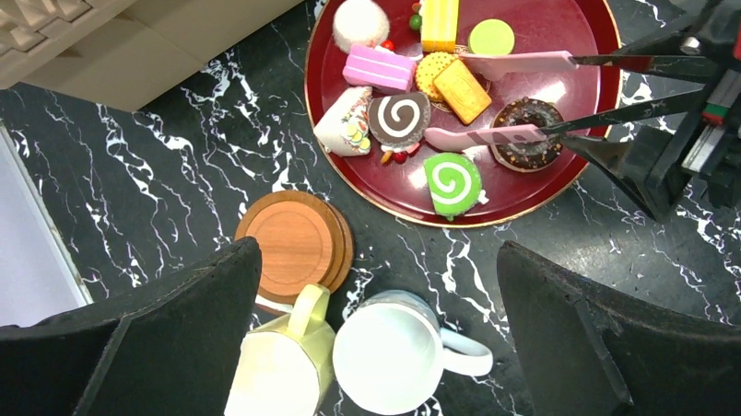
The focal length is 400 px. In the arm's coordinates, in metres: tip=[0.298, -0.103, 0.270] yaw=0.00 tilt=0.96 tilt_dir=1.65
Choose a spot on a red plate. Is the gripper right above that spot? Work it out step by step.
Red plate: pixel (552, 5)
Spot straight below the gripper: (408, 236)
Error right in the image ≈ 0.146 m
Error up in the image ≈ 0.231 m
Image right, in the arm's axes = (cos(yaw), sin(yaw)) = (cos(0.00), sin(0.00)) = (1.000, 0.000)
Image up, in the arm's axes = (-sin(yaw), cos(yaw)) = (0.000, 1.000)
Move = error right * image right + error up * image up = 0.146 * (1.000, 0.000) + 0.231 * (0.000, 1.000) = (0.146, 0.231) m
Goal = tip + move = (0.298, -0.103) + (0.146, 0.231) = (0.444, 0.128) m
Distance to move = sqrt(0.146^2 + 0.231^2) = 0.273 m
Lined up (within 0.02 m)? 0.273 >= 0.02, so no
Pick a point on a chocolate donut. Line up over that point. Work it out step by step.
Chocolate donut: pixel (524, 157)
Spot straight below the gripper: (408, 236)
Error right in the image ≈ 0.107 m
Error up in the image ≈ 0.072 m
Image right, in the arm's axes = (cos(yaw), sin(yaw)) = (cos(0.00), sin(0.00)) = (1.000, 0.000)
Image up, in the arm's axes = (-sin(yaw), cos(yaw)) = (0.000, 1.000)
Move = error right * image right + error up * image up = 0.107 * (1.000, 0.000) + 0.072 * (0.000, 1.000) = (0.107, 0.072) m
Goal = tip + move = (0.298, -0.103) + (0.107, 0.072) = (0.405, -0.031) m
Distance to move = sqrt(0.107^2 + 0.072^2) = 0.129 m
Lined up to begin with (within 0.02 m)? 0.129 >= 0.02, so no
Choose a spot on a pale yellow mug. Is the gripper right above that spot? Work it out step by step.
Pale yellow mug: pixel (283, 378)
Spot straight below the gripper: (408, 236)
Error right in the image ≈ -0.089 m
Error up in the image ≈ -0.106 m
Image right, in the arm's axes = (cos(yaw), sin(yaw)) = (cos(0.00), sin(0.00)) = (1.000, 0.000)
Image up, in the arm's axes = (-sin(yaw), cos(yaw)) = (0.000, 1.000)
Move = error right * image right + error up * image up = -0.089 * (1.000, 0.000) + (-0.106) * (0.000, 1.000) = (-0.089, -0.106) m
Goal = tip + move = (0.298, -0.103) + (-0.089, -0.106) = (0.209, -0.209) m
Distance to move = sqrt((-0.089)^2 + (-0.106)^2) = 0.138 m
Lined up (within 0.02 m)? 0.138 >= 0.02, so no
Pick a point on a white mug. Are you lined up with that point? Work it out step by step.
White mug: pixel (394, 355)
Spot straight below the gripper: (408, 236)
Error right in the image ≈ -0.009 m
Error up in the image ≈ -0.100 m
Image right, in the arm's axes = (cos(yaw), sin(yaw)) = (cos(0.00), sin(0.00)) = (1.000, 0.000)
Image up, in the arm's axes = (-sin(yaw), cos(yaw)) = (0.000, 1.000)
Move = error right * image right + error up * image up = -0.009 * (1.000, 0.000) + (-0.100) * (0.000, 1.000) = (-0.009, -0.100) m
Goal = tip + move = (0.298, -0.103) + (-0.009, -0.100) = (0.289, -0.203) m
Distance to move = sqrt((-0.009)^2 + (-0.100)^2) = 0.100 m
Lined up (within 0.02 m)? 0.100 >= 0.02, so no
